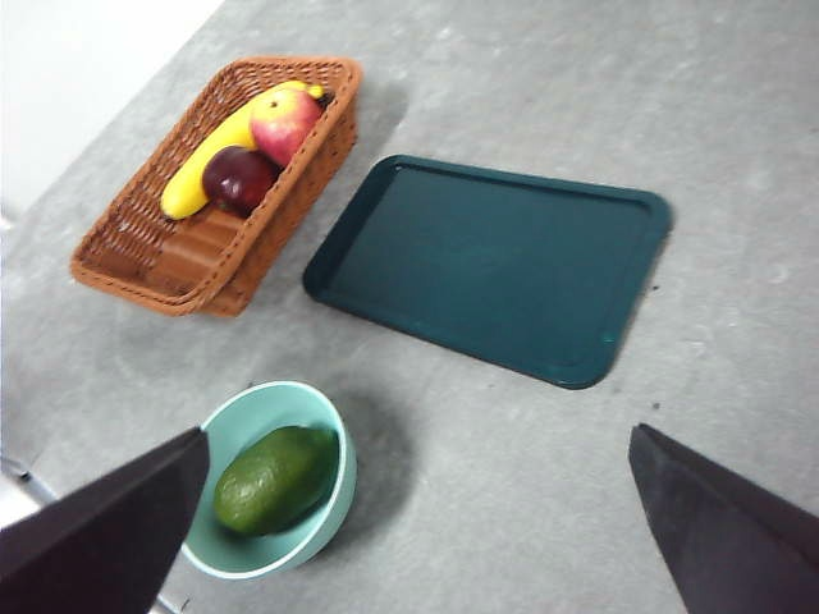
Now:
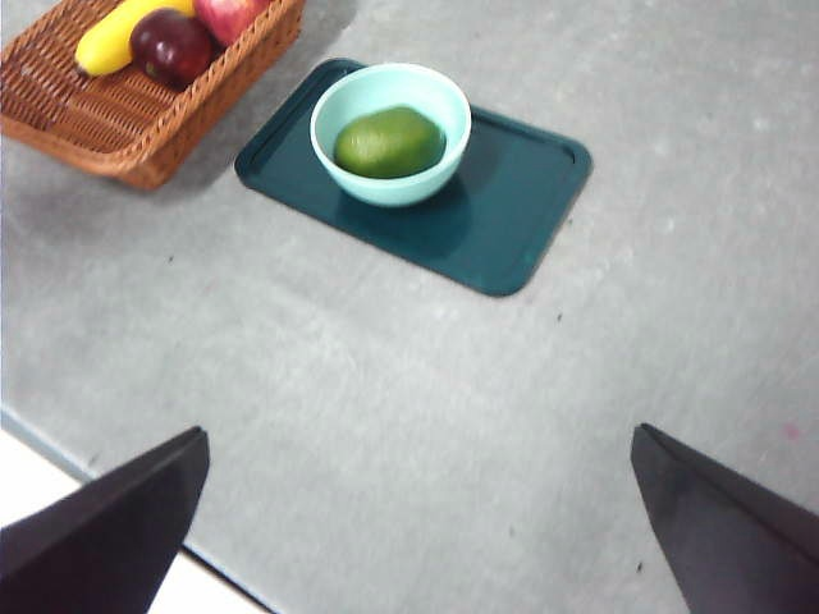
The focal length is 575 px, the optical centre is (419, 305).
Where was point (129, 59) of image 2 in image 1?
[206, 199]
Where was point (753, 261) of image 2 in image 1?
out of view
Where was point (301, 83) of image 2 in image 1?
[359, 188]
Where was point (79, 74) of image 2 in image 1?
[168, 220]
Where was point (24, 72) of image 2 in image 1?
[122, 228]
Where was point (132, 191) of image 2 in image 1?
[216, 321]
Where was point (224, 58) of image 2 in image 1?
[278, 183]
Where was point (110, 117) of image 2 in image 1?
[195, 253]
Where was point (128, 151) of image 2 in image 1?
[199, 289]
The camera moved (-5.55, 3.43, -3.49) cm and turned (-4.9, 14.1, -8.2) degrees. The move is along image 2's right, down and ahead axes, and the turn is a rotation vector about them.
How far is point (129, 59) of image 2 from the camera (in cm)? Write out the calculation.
In image 1: (206, 199)
Lens distortion: small
Without the rotation = (206, 199) rotated by (4.9, -14.1, 8.2) degrees = (43, 84)
Shift in x = 43 − 129 = -86 px
Pixels from centre = 43 − 419 = -376 px
Depth = (focal length × move right − pixels from centre × move ahead) ÷ shift = (575 × (-5.55) − (-376) × (-3.49)) ÷ (-86) = (-3191.25 − 1312.24) ÷ (-86) = -4503.49 ÷ (-86) = 52.4 cm
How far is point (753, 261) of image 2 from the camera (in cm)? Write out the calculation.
In image 1: out of view, so can't triangulate
Estimated depth ≈ 43.0 cm
